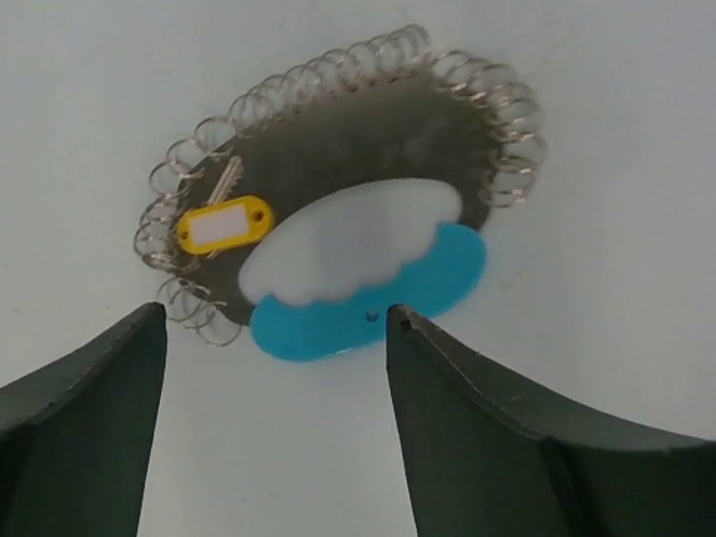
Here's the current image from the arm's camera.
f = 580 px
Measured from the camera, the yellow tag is 290 mm away.
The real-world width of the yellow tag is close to 23 mm.
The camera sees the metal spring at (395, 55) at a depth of 276 mm.
